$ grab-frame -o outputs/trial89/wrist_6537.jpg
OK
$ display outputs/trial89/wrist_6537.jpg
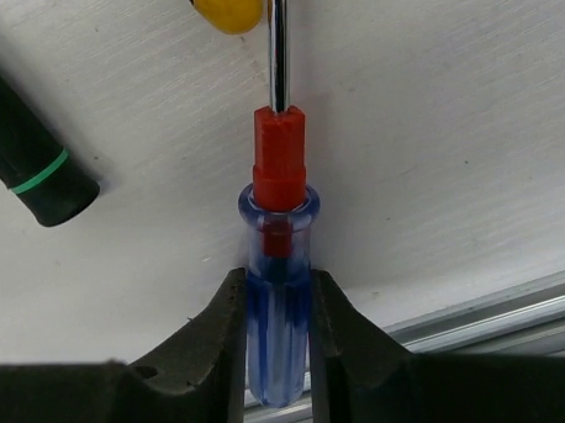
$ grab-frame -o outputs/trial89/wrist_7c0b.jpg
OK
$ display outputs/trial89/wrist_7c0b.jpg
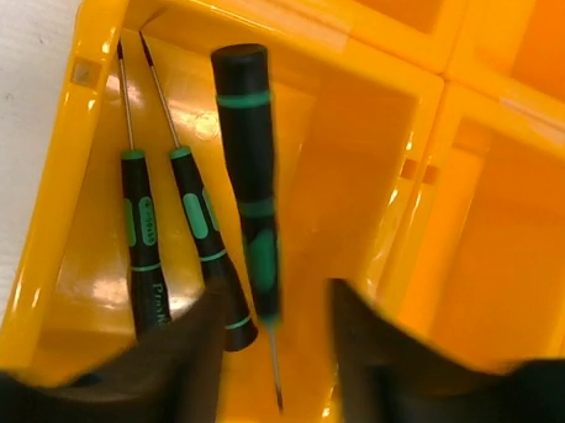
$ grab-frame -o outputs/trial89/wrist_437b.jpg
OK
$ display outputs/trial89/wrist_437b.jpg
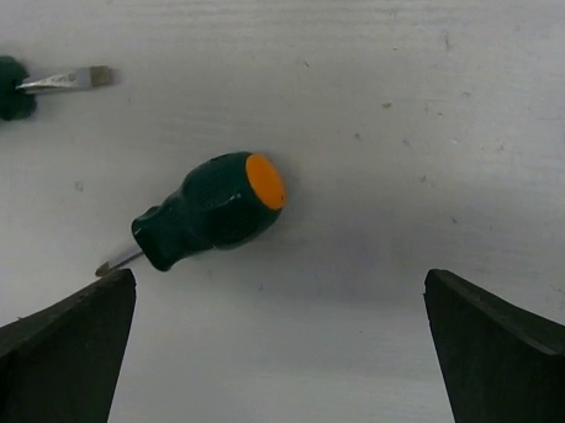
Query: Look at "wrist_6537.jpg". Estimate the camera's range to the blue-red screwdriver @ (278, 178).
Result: Approx. 0.111 m
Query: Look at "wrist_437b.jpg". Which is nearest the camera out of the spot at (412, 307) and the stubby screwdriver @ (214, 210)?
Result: The stubby screwdriver @ (214, 210)
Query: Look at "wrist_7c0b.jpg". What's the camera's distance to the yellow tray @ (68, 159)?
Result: Approx. 0.127 m
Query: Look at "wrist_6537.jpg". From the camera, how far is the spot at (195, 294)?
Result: Approx. 0.154 m
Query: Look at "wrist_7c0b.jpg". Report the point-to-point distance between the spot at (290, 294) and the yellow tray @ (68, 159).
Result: Approx. 0.126 m
